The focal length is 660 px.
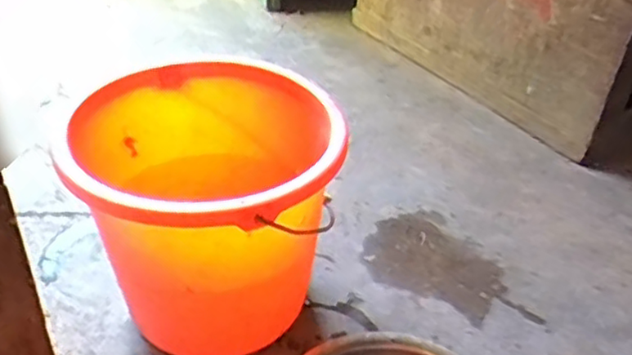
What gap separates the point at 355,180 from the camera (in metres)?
1.209

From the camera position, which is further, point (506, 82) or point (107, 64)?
point (107, 64)

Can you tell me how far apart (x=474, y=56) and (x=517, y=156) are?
0.853ft

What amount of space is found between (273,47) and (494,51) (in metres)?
0.568

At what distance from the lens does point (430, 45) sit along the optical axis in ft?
5.002

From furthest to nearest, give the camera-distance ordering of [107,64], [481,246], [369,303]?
1. [107,64]
2. [481,246]
3. [369,303]

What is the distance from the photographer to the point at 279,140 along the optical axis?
0.948m

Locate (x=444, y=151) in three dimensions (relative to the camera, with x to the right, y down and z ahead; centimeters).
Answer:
(26.8, -5.5, 135.1)

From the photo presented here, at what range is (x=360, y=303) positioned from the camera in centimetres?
99.3

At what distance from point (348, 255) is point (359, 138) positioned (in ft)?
1.021

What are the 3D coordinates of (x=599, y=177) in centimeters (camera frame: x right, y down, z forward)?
(56.8, -0.1, 126.8)

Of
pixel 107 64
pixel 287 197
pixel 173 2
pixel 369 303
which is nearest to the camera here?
pixel 287 197

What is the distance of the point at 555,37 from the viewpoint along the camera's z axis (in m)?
1.251

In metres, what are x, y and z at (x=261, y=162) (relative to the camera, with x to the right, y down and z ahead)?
(-0.079, -0.021, 0.982)

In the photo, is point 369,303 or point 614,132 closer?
point 369,303

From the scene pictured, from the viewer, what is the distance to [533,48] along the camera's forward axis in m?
1.310

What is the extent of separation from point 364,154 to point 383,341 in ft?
1.694

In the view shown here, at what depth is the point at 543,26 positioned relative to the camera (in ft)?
4.203

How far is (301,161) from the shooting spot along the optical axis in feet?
3.141

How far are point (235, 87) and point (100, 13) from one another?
977mm

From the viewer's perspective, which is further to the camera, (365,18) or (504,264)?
(365,18)

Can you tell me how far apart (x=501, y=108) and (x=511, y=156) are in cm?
16.0

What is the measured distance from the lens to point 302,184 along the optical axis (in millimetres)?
709
